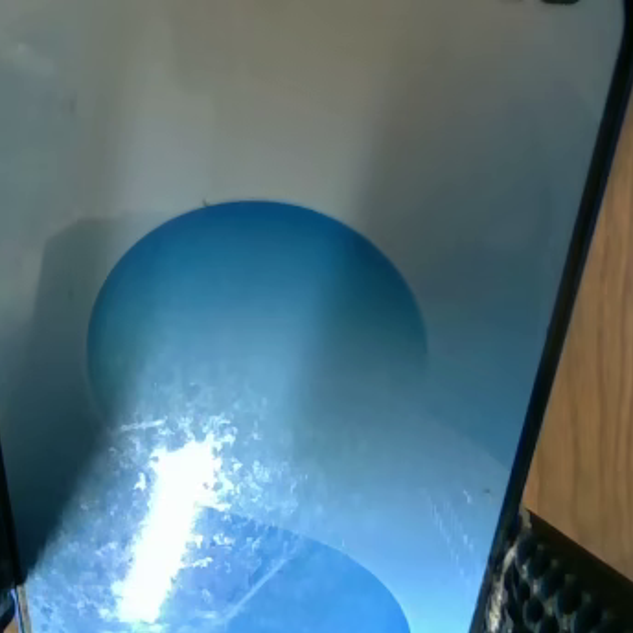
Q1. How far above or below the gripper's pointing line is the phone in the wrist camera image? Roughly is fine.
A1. up: 57 mm

